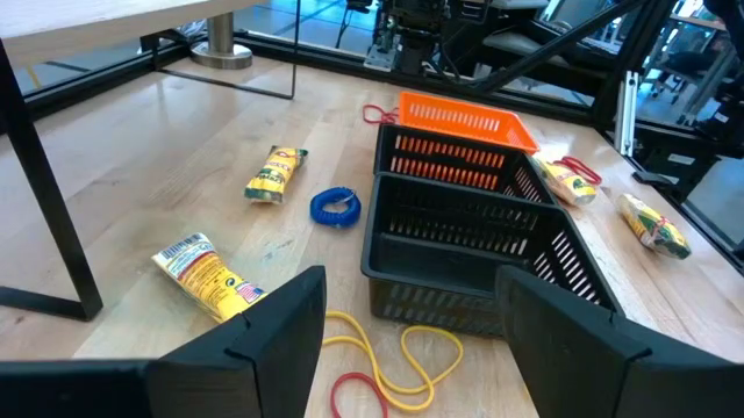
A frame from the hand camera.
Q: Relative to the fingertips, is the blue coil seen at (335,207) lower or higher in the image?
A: In the image, the blue coil seen at (335,207) appears higher than the fingertips.
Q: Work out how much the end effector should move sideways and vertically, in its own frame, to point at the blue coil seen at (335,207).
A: To line the gripper up with the blue coil seen at (335,207) in its own frame, it should move 5 cm left and 6 cm down.
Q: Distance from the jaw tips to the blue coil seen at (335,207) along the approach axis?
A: The remaining forward travel before the fingers are even with the blue coil seen at (335,207) is 23 cm.
